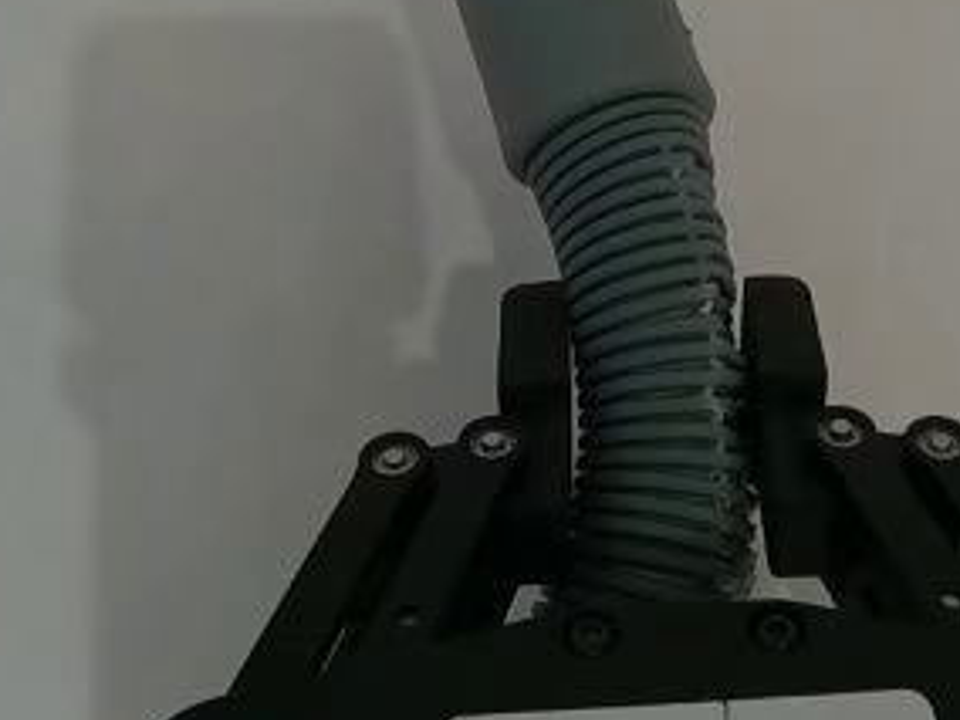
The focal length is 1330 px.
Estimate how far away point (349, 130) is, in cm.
21.0
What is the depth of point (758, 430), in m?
0.16
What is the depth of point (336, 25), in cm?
21.8
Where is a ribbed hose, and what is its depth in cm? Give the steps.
Location: (620, 177)
Edges: (577, 356), (735, 341)
Size in pixels = sqrt((735 - 577)^2 + (356 - 341)^2) = 159 px
Real size ≈ 1.9 cm
Distance from the camera = focal length * real size / size in pixels = 1330 * 1.9 / 159 = 15.9 cm
